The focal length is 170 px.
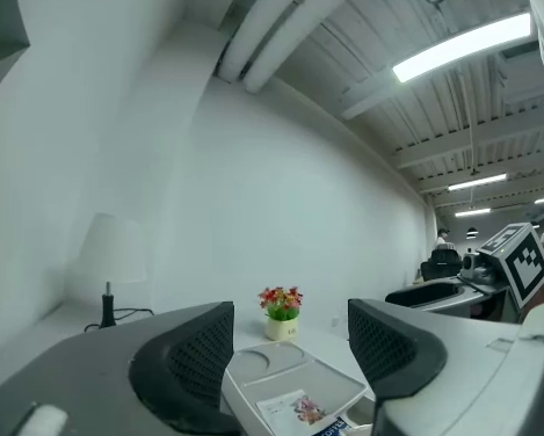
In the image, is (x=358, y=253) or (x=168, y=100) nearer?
(x=168, y=100)

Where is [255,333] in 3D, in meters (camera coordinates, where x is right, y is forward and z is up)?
(-0.068, 0.614, -0.447)

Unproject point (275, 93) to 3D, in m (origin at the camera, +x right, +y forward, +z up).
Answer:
(0.015, 1.396, 1.148)

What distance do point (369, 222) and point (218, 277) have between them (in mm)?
1792

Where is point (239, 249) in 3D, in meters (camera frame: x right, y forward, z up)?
(-0.207, 1.100, -0.203)

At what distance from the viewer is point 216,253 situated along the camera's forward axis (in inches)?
40.20

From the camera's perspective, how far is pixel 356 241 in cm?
176.0

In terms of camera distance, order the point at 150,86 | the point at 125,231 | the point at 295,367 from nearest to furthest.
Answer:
the point at 295,367
the point at 125,231
the point at 150,86

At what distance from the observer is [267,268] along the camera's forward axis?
1.185 meters

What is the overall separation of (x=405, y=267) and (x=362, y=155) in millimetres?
2108

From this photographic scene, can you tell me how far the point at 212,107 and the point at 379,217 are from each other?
2.276 metres

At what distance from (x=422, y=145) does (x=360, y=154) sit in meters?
1.363

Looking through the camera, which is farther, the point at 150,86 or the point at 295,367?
the point at 150,86

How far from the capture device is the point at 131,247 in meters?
0.415

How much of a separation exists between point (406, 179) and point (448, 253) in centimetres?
208.9

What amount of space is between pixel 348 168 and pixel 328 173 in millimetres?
383

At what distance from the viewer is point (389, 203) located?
231.1cm

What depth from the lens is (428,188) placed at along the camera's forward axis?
10.244ft

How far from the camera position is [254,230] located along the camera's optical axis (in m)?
1.170

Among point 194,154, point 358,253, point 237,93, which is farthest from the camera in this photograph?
point 358,253

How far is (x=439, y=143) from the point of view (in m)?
1.897

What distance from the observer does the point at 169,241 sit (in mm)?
892

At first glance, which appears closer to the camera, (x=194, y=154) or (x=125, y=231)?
(x=125, y=231)
